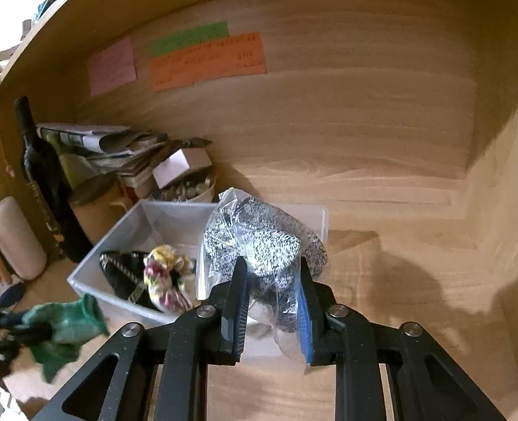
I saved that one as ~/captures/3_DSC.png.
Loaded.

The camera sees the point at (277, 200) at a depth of 0.420 m.
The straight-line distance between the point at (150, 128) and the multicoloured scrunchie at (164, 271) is 0.298 m.
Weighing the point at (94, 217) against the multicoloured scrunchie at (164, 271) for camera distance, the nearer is the multicoloured scrunchie at (164, 271).
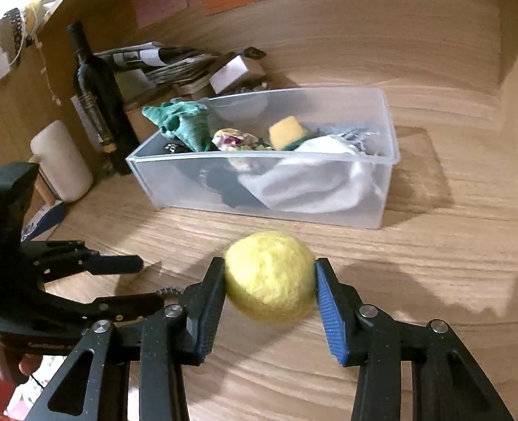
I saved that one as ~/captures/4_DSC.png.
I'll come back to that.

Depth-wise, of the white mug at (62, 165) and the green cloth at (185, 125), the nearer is the green cloth.
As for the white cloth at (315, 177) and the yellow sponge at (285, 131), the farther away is the yellow sponge.
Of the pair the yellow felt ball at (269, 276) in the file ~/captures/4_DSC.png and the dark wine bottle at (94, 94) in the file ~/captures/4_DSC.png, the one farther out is the dark wine bottle.
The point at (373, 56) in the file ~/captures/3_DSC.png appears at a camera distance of 0.249 m.
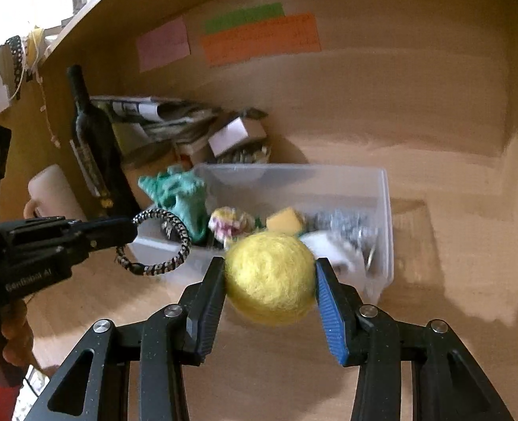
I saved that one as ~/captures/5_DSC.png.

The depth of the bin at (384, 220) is 0.183 m.
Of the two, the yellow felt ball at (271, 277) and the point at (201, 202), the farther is the point at (201, 202).
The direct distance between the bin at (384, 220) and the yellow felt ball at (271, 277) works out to 0.128 m.
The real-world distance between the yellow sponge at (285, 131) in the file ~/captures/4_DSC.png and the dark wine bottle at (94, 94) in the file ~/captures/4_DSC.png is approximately 0.309 m.
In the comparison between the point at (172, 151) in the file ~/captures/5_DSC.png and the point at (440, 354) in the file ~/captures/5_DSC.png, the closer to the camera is the point at (440, 354) in the file ~/captures/5_DSC.png.
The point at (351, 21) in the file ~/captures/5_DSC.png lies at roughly 0.254 m from the camera.
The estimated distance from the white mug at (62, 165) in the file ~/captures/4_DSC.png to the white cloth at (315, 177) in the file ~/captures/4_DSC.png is 0.429 m.
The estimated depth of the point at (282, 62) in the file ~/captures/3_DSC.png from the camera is 0.291 m.
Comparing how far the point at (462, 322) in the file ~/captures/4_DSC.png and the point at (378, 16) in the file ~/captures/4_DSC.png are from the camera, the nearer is the point at (462, 322) in the file ~/captures/4_DSC.png.
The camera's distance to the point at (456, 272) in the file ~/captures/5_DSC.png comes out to 0.190 m.
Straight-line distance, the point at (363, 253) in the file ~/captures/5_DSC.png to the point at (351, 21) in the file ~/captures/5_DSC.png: 0.317 m.
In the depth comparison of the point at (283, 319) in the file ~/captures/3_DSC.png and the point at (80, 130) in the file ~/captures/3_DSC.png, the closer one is the point at (283, 319) in the file ~/captures/3_DSC.png.
